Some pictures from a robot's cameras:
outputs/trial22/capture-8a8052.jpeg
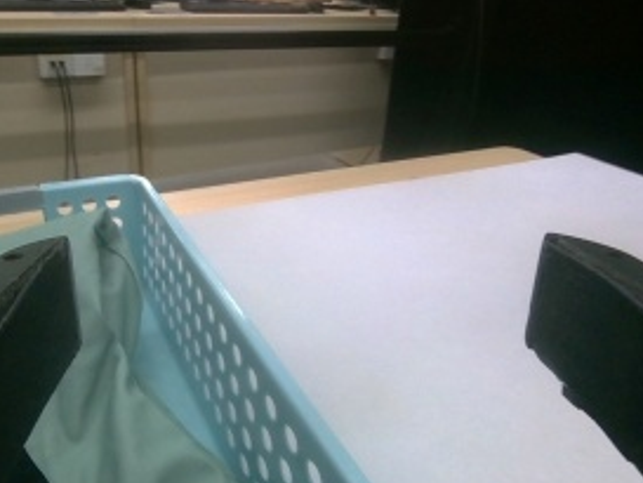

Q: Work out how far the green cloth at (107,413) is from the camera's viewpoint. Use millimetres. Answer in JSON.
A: {"answer_mm": 198}
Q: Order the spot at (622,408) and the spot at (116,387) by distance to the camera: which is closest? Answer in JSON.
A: {"answer": "spot at (622,408)"}
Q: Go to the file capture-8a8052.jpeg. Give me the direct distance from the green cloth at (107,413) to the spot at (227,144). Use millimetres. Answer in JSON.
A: {"answer_mm": 1555}
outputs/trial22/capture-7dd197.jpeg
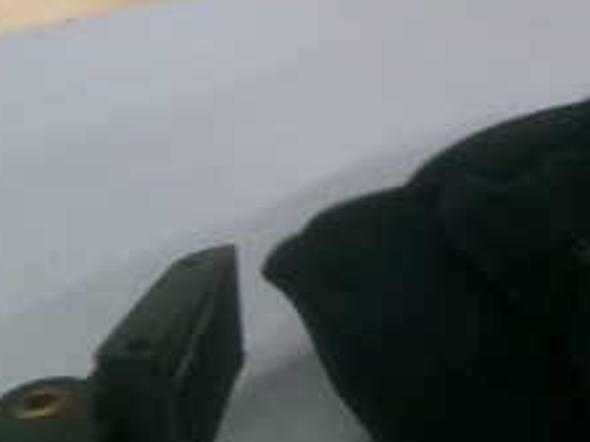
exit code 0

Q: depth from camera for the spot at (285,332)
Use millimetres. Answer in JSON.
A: {"answer_mm": 131}
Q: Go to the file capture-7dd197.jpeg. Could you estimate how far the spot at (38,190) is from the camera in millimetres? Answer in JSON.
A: {"answer_mm": 148}
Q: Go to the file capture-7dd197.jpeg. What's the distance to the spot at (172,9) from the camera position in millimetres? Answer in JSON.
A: {"answer_mm": 198}
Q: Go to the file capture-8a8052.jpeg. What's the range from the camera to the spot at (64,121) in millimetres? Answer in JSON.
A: {"answer_mm": 1311}
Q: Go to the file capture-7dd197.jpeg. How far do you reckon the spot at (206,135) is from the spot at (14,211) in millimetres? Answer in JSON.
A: {"answer_mm": 53}
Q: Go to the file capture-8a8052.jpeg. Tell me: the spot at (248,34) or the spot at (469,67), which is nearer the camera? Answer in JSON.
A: {"answer": "spot at (248,34)"}
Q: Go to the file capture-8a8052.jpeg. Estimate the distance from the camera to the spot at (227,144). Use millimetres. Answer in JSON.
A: {"answer_mm": 1684}
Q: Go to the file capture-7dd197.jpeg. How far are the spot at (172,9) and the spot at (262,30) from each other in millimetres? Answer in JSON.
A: {"answer_mm": 30}
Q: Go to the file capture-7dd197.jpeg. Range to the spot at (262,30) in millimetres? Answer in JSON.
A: {"answer_mm": 199}
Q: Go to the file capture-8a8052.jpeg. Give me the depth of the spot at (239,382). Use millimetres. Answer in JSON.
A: {"answer_mm": 209}
